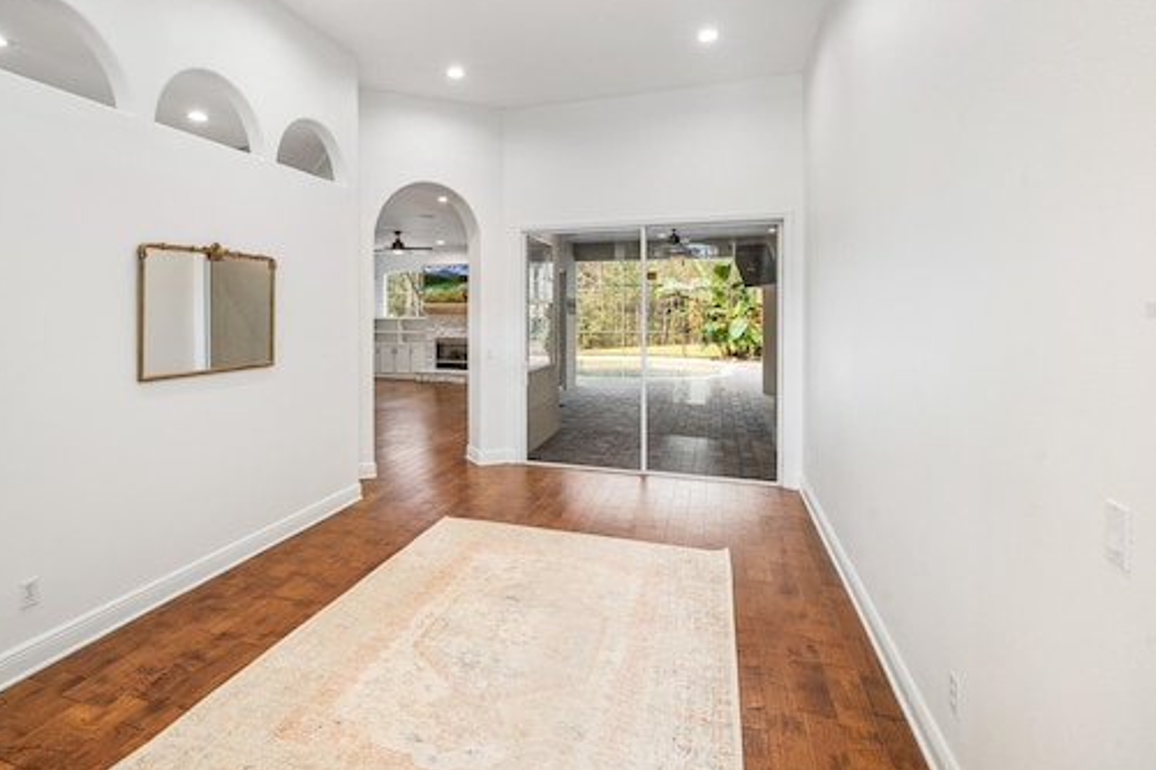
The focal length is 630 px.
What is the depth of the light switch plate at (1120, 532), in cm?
109.9
